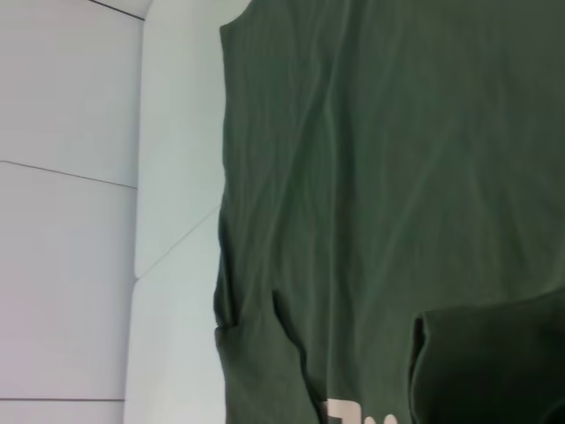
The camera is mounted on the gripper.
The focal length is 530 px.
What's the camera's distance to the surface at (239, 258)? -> Roughly 58.1 centimetres
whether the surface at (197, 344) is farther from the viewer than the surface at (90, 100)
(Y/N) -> N
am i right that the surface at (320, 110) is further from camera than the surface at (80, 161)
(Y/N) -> N
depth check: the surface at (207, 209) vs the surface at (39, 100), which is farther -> The surface at (39, 100)
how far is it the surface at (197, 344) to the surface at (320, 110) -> Roughly 33.7 centimetres
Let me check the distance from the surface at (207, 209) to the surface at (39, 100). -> Roughly 50.8 centimetres
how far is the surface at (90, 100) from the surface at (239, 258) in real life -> Roughly 64.2 centimetres
